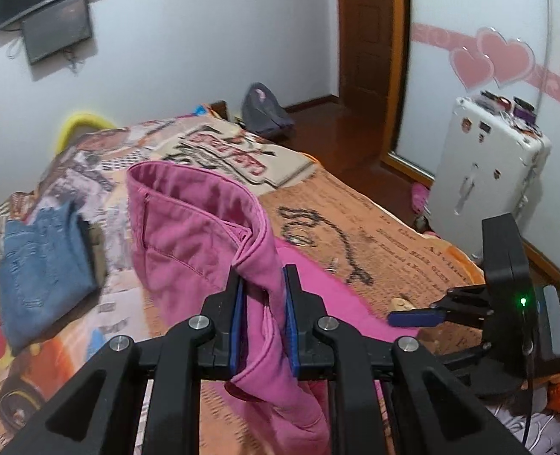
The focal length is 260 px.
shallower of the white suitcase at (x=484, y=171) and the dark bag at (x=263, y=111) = white suitcase
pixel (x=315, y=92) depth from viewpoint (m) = 2.13
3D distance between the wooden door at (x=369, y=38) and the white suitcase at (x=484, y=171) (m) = 1.59
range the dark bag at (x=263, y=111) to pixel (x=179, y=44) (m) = 0.71
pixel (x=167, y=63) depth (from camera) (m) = 1.24
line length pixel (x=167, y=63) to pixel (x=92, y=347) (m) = 1.57
